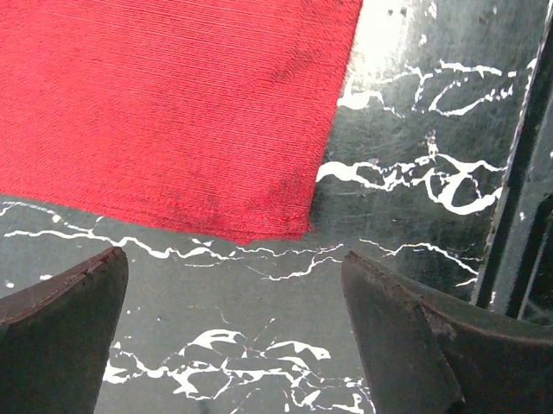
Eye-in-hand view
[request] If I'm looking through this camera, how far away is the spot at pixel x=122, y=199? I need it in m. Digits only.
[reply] 0.178
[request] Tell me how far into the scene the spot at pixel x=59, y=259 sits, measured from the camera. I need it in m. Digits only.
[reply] 0.193
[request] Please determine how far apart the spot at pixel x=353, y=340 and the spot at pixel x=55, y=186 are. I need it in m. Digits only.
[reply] 0.179
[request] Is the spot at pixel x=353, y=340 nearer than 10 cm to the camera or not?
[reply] Nope
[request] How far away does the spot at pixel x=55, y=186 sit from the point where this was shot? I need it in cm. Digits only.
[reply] 17.6
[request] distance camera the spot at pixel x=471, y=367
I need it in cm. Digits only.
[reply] 7.0
